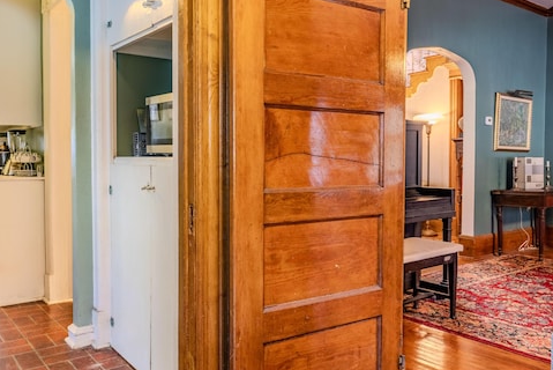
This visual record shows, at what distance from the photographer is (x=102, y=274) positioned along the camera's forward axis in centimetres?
289

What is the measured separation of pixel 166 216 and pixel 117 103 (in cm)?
103

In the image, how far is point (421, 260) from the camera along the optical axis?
3.15 meters

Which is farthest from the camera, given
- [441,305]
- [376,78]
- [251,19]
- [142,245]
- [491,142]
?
[491,142]

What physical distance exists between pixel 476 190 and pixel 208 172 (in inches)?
184

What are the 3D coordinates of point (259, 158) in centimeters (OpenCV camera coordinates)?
(-6, -8, 153)

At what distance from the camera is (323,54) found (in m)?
1.68

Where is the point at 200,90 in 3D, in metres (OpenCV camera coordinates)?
(-0.25, -0.30, 1.50)

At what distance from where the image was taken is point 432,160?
7.56 meters

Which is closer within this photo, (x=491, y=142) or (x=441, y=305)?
(x=441, y=305)

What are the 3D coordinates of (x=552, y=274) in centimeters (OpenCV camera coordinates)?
(272, 88, 480)

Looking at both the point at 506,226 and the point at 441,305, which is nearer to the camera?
the point at 441,305

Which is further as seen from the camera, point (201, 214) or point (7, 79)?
point (7, 79)

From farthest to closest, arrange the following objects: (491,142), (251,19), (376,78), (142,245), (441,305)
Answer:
(491,142), (441,305), (142,245), (376,78), (251,19)

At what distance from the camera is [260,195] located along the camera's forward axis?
153cm

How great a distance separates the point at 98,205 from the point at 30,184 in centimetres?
134

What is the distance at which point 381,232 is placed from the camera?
1859 millimetres

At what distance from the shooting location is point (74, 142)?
2.94 meters

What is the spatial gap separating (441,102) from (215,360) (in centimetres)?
667

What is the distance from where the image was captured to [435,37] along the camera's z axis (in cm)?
488

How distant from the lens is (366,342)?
185 cm

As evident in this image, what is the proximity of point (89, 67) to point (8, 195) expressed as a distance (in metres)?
1.52

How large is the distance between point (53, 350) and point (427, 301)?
9.15 feet
